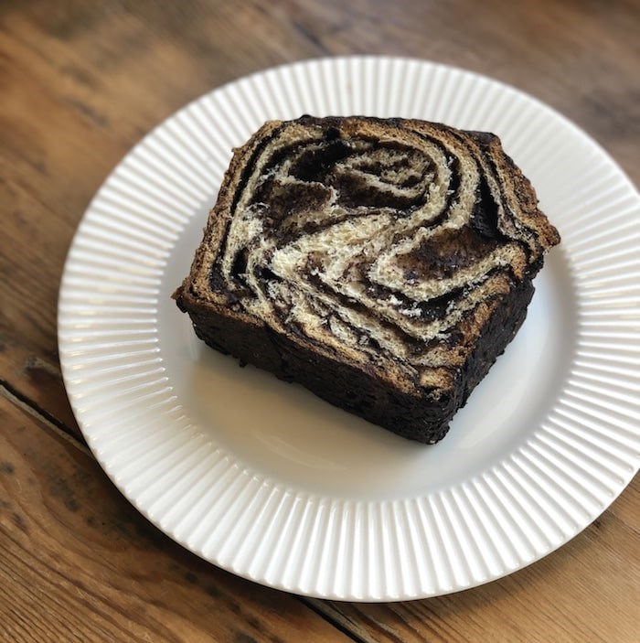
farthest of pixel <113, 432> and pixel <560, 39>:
Pixel <560, 39>.
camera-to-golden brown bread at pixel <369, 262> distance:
37.9 cm.
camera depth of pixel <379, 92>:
45.5 cm.
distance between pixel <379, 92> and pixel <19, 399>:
18.3 cm.
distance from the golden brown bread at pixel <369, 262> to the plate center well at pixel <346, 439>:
6.1 cm.
